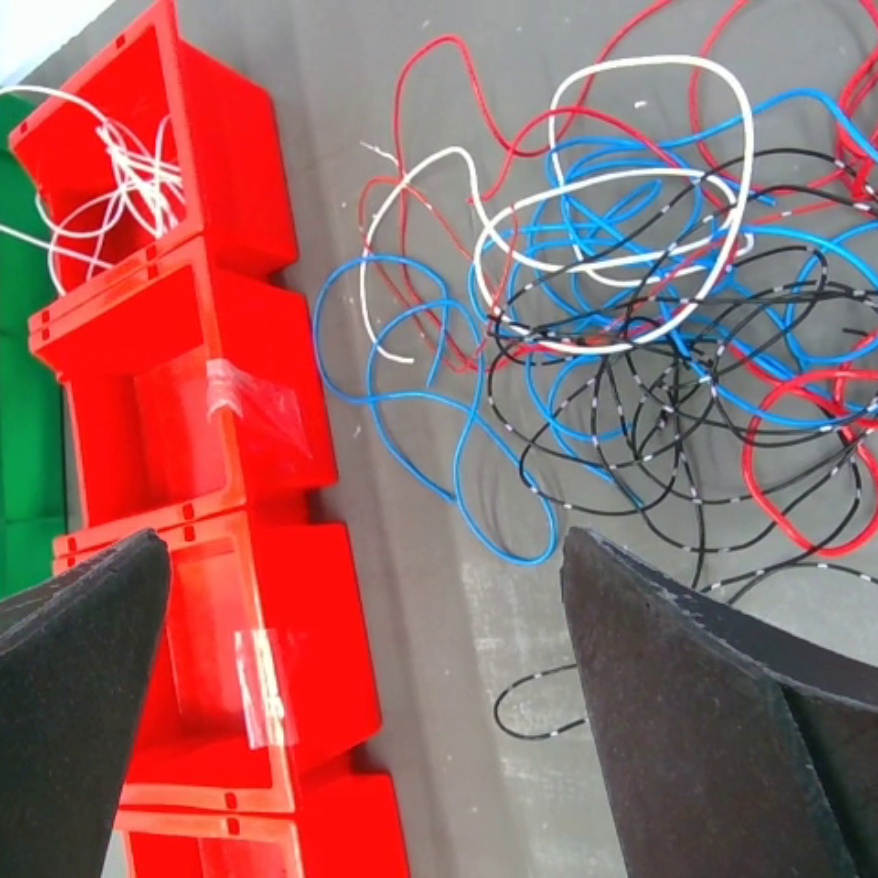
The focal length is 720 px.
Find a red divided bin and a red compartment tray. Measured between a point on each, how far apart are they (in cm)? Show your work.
Red divided bin: at (185, 366), depth ≈ 42.4 cm
Red compartment tray: at (262, 694), depth ≈ 28.1 cm
Gap across the image ≈ 16.0 cm
Depth gap = 42.4 - 28.1 = 14.3 cm
Total distance = sqrt(gap across the image^2 + depth gap^2) = sqrt(16.0^2 + 14.3^2) = 21.5 cm
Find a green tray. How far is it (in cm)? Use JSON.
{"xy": [19, 516], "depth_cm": 45.9}
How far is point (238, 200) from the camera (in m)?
0.337
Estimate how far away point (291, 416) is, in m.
0.334
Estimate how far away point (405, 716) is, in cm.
33.6
